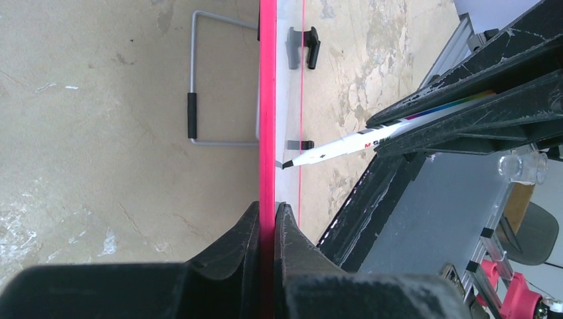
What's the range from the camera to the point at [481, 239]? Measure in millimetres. 838 mm.
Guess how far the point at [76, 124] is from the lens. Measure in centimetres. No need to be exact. 27 cm.
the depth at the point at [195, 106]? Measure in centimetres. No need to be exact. 33 cm.
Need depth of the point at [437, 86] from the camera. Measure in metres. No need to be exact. 0.15 m.
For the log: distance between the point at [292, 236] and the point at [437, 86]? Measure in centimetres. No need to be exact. 12 cm.
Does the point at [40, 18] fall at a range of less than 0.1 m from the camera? No.
